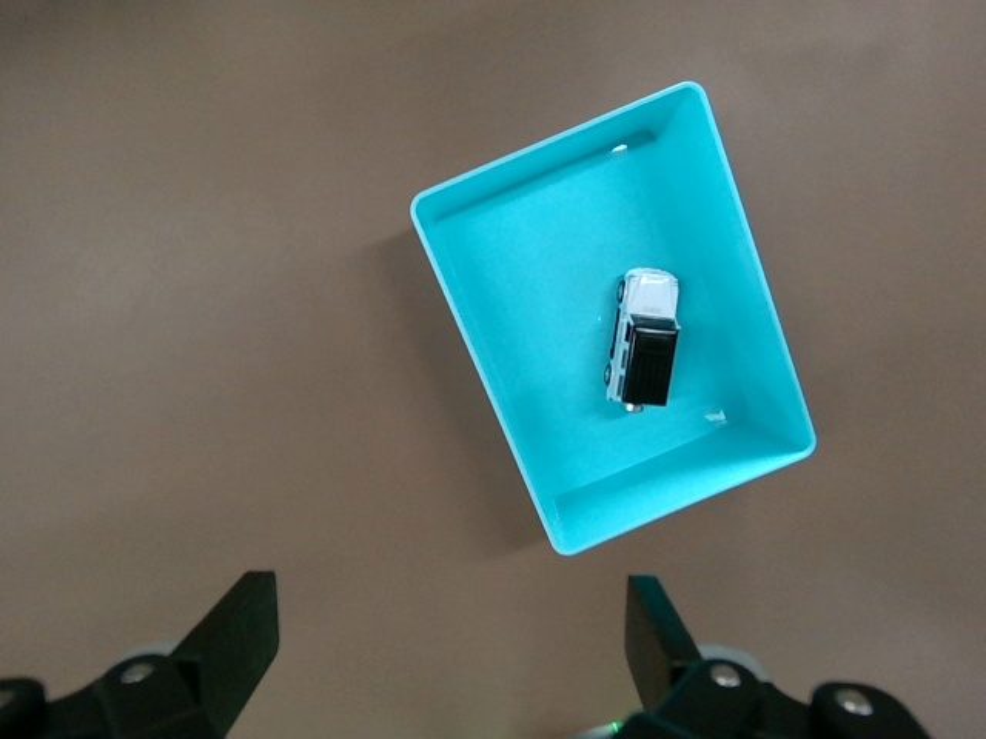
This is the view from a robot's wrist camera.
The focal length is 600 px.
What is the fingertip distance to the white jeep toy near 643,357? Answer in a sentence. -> I'd put it at 40.3cm.
